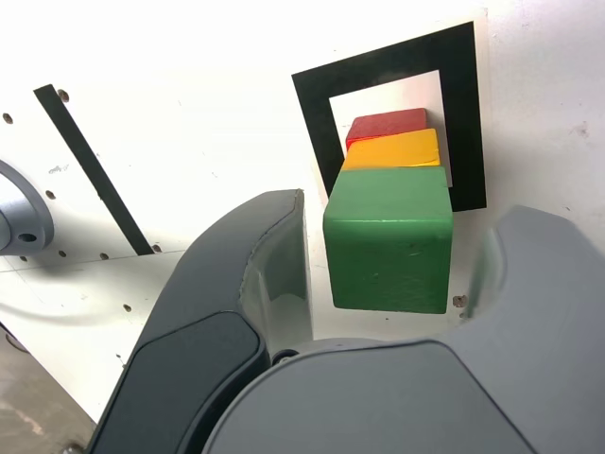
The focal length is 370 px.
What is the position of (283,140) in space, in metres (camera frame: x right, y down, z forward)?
(-0.011, -0.056, 0.238)

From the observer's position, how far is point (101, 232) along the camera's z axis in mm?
330

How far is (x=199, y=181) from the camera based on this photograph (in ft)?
0.89

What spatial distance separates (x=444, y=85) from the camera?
0.20 m

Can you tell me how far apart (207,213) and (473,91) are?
0.20 metres

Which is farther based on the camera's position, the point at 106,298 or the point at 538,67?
the point at 106,298

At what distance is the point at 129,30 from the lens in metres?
0.22

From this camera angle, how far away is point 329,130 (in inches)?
8.94

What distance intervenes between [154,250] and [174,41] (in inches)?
6.94

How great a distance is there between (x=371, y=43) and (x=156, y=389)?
0.19 m

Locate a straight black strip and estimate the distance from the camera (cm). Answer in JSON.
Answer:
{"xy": [91, 161], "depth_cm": 28.8}

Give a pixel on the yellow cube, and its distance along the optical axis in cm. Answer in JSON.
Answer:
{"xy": [392, 149], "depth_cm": 16.2}

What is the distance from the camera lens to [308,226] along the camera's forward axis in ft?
0.89

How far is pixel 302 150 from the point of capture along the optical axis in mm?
239

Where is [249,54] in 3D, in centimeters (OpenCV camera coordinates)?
(-3.0, -10.1, 21.4)

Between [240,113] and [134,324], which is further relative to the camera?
[134,324]

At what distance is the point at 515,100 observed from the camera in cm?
19.3

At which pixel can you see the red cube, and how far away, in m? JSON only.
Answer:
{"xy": [388, 126], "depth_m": 0.191}

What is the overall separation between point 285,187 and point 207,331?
7.55 inches

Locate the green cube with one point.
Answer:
[388, 245]

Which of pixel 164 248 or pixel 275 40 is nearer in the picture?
pixel 275 40
